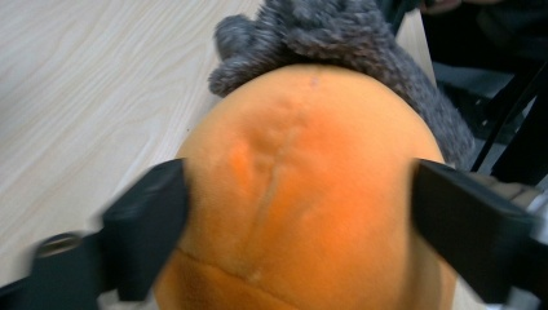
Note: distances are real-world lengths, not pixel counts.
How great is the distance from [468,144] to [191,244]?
0.169 meters

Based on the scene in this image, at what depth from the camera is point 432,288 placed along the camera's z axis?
0.283 ft

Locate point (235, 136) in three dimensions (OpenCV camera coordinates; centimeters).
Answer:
(-1.3, -0.6, 9.4)

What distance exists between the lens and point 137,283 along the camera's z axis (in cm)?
6.1

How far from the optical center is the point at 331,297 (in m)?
0.076

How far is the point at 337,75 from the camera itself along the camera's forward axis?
119 mm

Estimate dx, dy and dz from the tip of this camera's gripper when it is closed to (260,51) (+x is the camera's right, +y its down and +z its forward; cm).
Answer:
(-1.6, -5.7, 2.1)

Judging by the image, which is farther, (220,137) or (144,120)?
(144,120)

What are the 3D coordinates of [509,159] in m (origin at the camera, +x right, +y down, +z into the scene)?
(0.341, 0.006, 0.403)

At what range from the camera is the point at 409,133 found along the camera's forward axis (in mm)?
99

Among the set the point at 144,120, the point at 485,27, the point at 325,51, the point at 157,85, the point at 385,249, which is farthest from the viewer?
the point at 485,27

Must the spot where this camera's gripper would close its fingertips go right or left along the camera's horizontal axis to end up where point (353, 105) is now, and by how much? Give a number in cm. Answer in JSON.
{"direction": "right", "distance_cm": 1.9}

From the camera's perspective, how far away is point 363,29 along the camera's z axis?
0.122 metres

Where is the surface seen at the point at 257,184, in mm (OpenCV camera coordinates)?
(-5, 9, 87)

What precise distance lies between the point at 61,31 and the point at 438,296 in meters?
0.363

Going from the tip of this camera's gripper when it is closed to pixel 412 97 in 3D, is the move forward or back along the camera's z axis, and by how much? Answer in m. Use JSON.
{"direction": "forward", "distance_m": 0.031}

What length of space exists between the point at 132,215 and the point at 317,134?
0.057 meters

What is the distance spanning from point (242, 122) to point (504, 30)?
0.988 feet

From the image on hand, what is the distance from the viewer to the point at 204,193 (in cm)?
9.0

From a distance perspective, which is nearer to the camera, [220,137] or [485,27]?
[220,137]

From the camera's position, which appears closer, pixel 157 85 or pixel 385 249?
pixel 385 249

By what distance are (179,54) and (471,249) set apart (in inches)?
10.74

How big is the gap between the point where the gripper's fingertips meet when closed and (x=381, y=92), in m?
0.049

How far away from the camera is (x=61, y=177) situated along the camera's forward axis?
179 millimetres

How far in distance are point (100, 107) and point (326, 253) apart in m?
0.216

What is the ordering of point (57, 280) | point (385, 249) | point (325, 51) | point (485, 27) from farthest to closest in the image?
point (485, 27), point (325, 51), point (385, 249), point (57, 280)

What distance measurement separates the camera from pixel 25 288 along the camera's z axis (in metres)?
0.046
